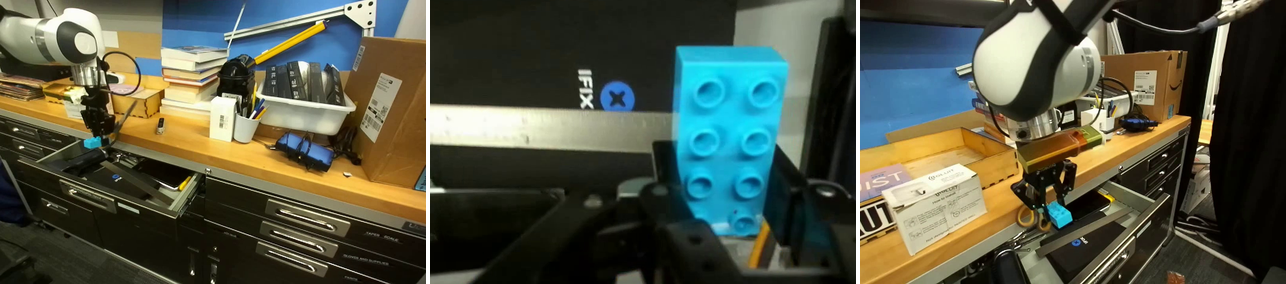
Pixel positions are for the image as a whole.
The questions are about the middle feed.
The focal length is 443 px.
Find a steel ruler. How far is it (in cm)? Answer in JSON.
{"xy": [486, 126], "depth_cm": 28.8}
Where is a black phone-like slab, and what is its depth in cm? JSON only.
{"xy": [450, 229], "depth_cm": 32.1}
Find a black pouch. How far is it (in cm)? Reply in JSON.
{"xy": [540, 42], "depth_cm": 28.0}
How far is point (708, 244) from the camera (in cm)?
9.4
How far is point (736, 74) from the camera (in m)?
0.139
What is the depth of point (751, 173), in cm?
14.9
